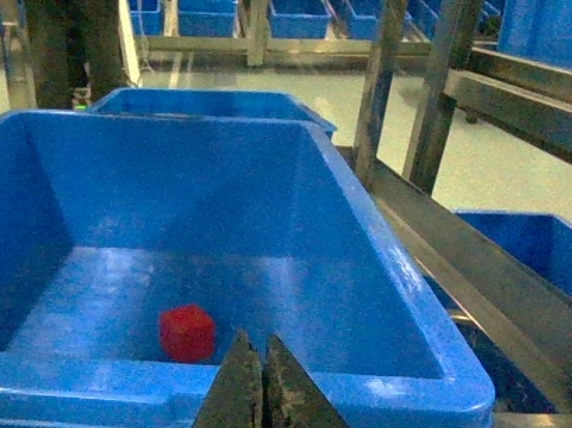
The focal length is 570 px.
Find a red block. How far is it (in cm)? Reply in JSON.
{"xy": [185, 327], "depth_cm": 47.0}
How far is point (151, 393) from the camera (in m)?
0.19
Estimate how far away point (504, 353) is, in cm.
57.5
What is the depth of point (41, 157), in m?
0.67
